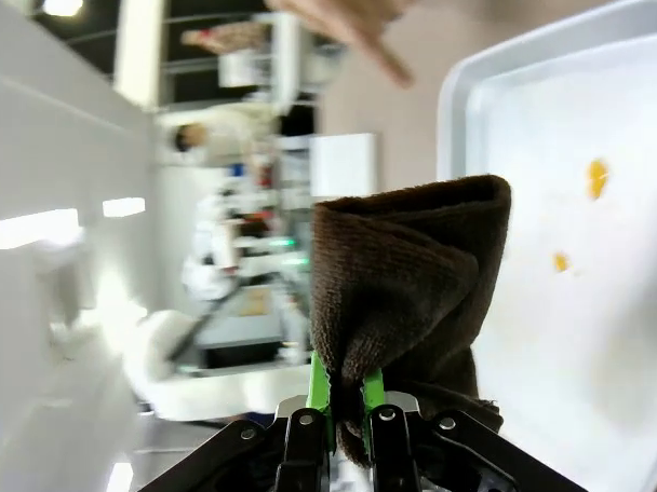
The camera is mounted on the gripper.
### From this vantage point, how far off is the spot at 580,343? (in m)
Somewhere near 0.240 m.

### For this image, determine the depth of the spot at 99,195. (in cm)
I'd estimate 335.9 cm.

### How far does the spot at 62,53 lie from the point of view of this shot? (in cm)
That's 238.4 cm.

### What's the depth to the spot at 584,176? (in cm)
The camera is 23.1 cm from the spot at 584,176.

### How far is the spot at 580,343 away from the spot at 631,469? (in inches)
They're about 4.1 in apart.

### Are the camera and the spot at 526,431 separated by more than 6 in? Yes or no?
Yes.

